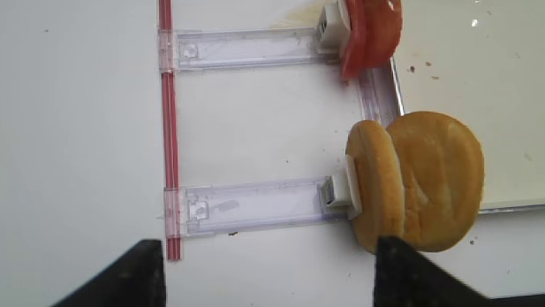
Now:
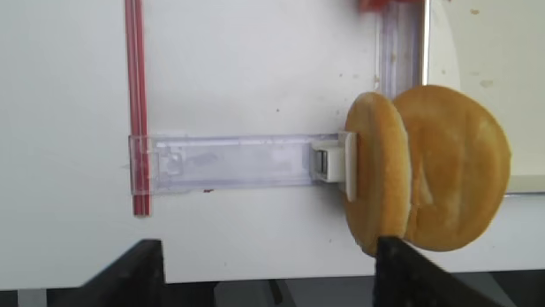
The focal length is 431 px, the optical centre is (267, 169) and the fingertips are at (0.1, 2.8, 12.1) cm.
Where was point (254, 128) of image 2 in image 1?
[268, 177]
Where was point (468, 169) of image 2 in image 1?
[448, 162]
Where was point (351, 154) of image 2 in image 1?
[352, 174]
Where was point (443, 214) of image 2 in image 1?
[439, 206]
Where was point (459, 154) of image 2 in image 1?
[439, 153]
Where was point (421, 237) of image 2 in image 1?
[425, 235]
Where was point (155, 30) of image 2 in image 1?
[186, 112]
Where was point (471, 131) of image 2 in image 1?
[443, 133]
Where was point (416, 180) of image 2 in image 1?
[411, 188]
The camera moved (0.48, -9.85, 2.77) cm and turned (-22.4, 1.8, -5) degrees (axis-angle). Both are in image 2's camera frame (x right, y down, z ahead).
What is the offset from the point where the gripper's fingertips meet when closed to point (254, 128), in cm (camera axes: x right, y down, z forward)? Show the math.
In image 1: (268, 177)
Lens distortion: small
With the camera's turn undone = (268, 177) rotated by (22.4, -1.8, 5) degrees = (261, 0)
Parallax in y = 0 - 128 = -128 px
Pixels from centre = 0 - 169 = -169 px
Depth = (focal length * move down - pixels from centre * move ahead) / parallax = (431 * (-9.85) - (-169) * 2.77) / (-128) = (-4245.35 - (-468.13)) / (-128) = -3777.22 / (-128) = 29.5 cm
Right of the camera = (x - centre x) * depth / focal length = (254 - 267) * 29.5 / 431 = -0.9 cm
Down from the camera = (y - centre y) * depth / focal length = (128 - 169) * 29.5 / 431 = -2.8 cm
From the fingertips = (right, down, depth) - fingertips = (-0.9, -2.8, 29.5) - (0.1, 2.8, 12.1) = (-1.0, -5.6, 17.4) cm
Between the fingers? no
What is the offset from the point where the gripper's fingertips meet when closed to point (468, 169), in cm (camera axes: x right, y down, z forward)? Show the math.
In image 1: (448, 162)
Lens distortion: small
With the camera's turn undone = (448, 162) rotated by (22.4, -1.8, 5) degrees = (454, 2)
Parallax in y = 2 - 169 = -167 px
Pixels from centre = 2 - 169 = -167 px
Depth = (focal length * move down - pixels from centre * move ahead) / parallax = (431 * (-9.85) - (-167) * 2.77) / (-167) = (-4245.35 - (-462.59)) / (-167) = -3782.76 / (-167) = 22.7 cm
Right of the camera = (x - centre x) * depth / focal length = (468 - 267) * 22.7 / 431 = 10.6 cm
Down from the camera = (y - centre y) * depth / focal length = (169 - 169) * 22.7 / 431 = 0.0 cm
From the fingertips = (right, down, depth) - fingertips = (10.6, 0.0, 22.7) - (0.1, 2.8, 12.1) = (10.5, -2.8, 10.6) cm
Between the fingers? no
